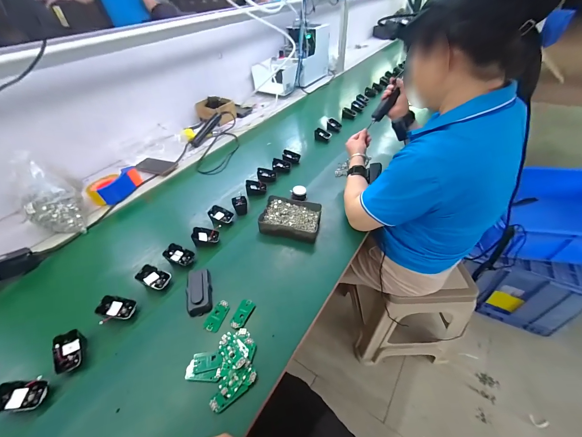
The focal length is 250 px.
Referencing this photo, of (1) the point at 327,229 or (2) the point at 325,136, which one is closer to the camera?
(1) the point at 327,229

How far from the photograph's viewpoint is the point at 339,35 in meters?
1.633

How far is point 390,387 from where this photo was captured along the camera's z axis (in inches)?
42.69

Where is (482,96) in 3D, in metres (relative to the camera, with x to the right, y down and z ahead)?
(0.383, -0.243, 0.502)

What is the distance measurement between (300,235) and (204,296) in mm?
277

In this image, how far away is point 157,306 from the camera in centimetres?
56.7

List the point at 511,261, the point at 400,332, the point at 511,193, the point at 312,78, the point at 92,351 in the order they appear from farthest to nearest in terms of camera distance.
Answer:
the point at 312,78
the point at 400,332
the point at 511,261
the point at 511,193
the point at 92,351

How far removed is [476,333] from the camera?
1.129m

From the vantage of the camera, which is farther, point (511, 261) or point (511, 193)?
point (511, 261)

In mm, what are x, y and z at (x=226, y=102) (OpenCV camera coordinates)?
(-323, -576, 1247)

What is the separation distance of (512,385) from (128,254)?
1.541m

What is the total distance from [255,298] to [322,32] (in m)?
1.604

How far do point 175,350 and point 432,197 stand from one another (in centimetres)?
63.3

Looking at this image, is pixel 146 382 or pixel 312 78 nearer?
pixel 146 382

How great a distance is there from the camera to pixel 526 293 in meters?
1.081

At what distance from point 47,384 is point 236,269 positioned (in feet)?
1.319

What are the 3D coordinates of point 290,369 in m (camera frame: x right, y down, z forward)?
(-0.002, 0.628, 1.047)

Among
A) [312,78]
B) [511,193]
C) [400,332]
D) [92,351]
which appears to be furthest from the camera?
[312,78]

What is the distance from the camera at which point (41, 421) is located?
1.374 feet

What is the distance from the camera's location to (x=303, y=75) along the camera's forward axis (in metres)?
1.495

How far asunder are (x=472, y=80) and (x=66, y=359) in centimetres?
93.7

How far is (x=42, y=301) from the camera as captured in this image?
2.242 ft

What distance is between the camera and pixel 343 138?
1.059 meters
